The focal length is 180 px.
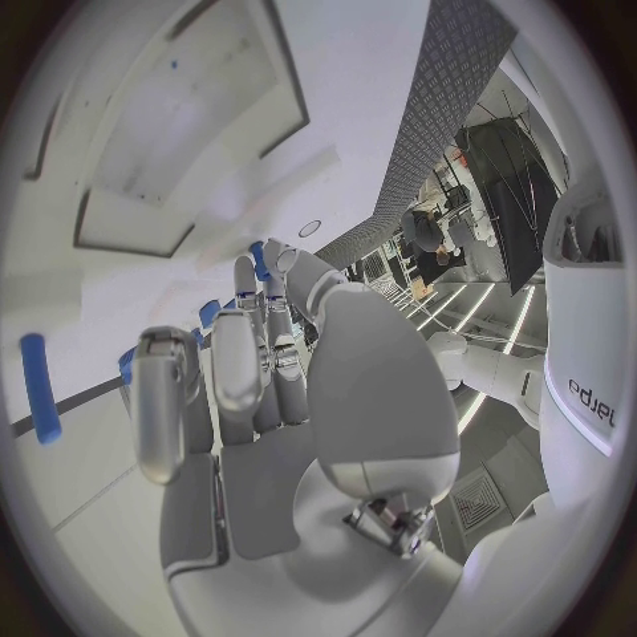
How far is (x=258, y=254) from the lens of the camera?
12.2 centimetres

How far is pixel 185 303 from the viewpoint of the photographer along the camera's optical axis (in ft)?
0.449

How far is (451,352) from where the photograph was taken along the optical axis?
36.0 cm

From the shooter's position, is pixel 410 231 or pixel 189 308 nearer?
pixel 189 308

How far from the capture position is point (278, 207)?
0.102m

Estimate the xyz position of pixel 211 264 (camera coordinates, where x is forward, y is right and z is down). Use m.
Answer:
(0.113, -0.072, -0.030)

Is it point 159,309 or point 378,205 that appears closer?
point 159,309

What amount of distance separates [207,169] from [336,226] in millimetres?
167

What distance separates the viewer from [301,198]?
109 mm

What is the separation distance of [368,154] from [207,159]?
10.7cm

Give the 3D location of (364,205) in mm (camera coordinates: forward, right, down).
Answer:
(182, 59, -102)

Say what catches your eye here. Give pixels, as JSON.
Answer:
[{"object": "blue peg", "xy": [40, 389]}, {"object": "board", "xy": [161, 134]}]

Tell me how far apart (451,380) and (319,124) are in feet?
1.682

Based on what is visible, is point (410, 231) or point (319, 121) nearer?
point (319, 121)

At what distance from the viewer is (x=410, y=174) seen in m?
0.166

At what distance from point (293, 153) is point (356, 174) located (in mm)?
66

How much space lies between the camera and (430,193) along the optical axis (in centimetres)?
149.5

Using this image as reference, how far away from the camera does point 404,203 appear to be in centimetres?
26.2
